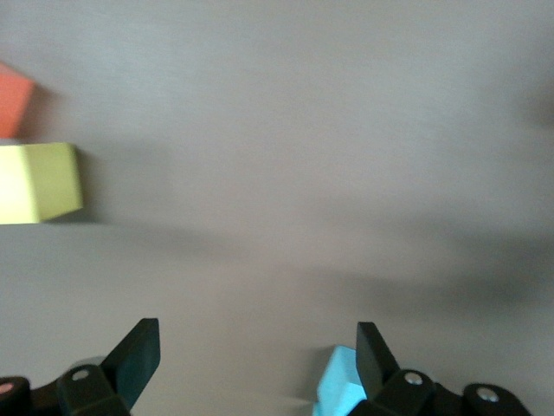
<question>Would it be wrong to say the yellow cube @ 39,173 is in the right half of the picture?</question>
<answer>yes</answer>
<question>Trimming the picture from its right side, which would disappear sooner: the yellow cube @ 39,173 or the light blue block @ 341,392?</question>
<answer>the light blue block</answer>
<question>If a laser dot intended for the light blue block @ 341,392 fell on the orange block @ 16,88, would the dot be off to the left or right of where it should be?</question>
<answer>left</answer>
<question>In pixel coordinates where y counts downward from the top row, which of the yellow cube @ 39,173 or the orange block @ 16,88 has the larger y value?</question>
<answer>the yellow cube</answer>
